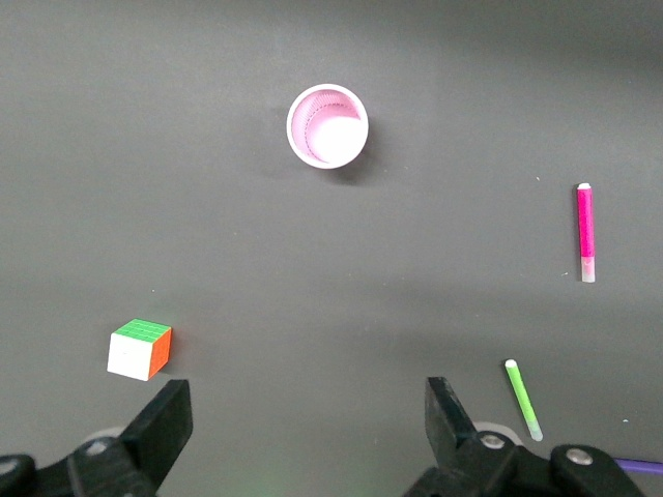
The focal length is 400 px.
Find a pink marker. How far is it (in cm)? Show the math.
Position in the image: (587, 233)
Edge pixels: (584, 183), (588, 281)
Span in pixels = sqrt((588 - 584)**2 + (281 - 183)**2) = 98 px
Actual span ~ 13.2 cm
Depth = focal length * actual span / span in pixels = 400 * 13.2 / 98 = 53.9 cm
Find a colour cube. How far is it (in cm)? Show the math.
Position in the image: (140, 349)
Edge pixels: (110, 343), (169, 355)
Span in pixels = sqrt((169 - 110)**2 + (355 - 343)**2) = 60 px
Actual span ~ 8.4 cm
Depth = focal length * actual span / span in pixels = 400 * 8.4 / 60 = 56.0 cm
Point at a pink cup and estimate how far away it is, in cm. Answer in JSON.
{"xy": [328, 124], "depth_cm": 52.4}
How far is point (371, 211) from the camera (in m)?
0.547
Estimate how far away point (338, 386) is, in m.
0.603
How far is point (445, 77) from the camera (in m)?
0.506
